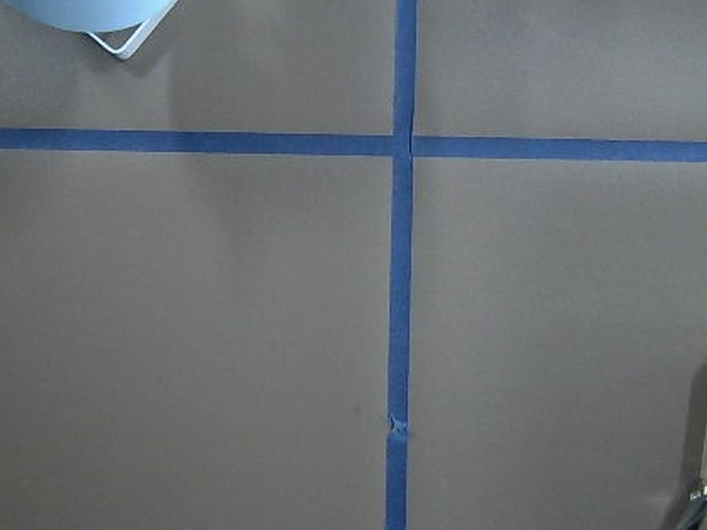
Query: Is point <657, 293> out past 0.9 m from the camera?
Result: no
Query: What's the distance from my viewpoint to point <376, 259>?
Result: 0.370 m
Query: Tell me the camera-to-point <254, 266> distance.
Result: 0.366 m
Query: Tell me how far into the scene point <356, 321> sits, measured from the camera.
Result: 0.371 m
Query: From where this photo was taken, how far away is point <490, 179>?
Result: 0.372 m
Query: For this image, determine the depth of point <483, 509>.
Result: 0.380 m
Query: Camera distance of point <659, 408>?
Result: 0.384 m
